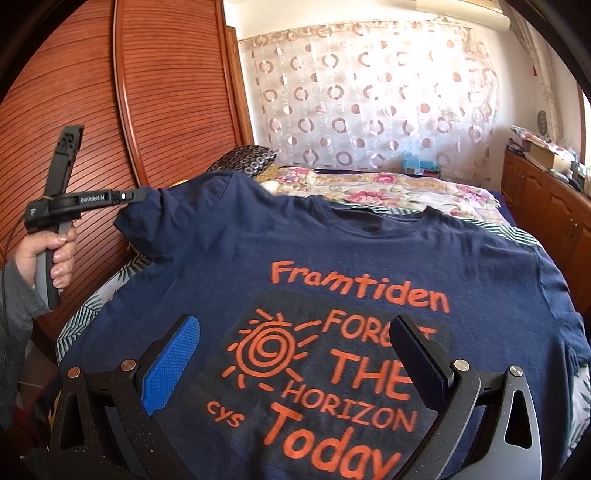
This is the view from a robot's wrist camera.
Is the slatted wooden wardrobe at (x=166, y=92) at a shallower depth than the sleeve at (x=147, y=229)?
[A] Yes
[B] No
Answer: B
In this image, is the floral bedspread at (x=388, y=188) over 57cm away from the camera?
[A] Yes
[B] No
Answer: A
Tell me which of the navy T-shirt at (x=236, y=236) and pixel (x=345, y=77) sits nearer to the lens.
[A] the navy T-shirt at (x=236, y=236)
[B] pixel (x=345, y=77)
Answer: A
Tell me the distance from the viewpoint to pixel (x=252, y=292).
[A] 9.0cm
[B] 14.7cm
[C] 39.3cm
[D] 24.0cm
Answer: D
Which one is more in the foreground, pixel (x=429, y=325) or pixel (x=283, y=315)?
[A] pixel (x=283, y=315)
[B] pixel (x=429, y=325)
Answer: B
